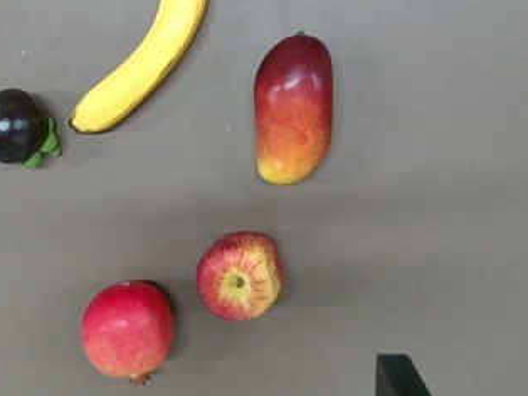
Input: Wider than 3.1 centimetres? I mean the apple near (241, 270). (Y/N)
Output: Y
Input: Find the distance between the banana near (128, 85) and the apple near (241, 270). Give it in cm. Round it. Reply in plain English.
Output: Straight-line distance, the banana near (128, 85) to the apple near (241, 270): 17 centimetres.
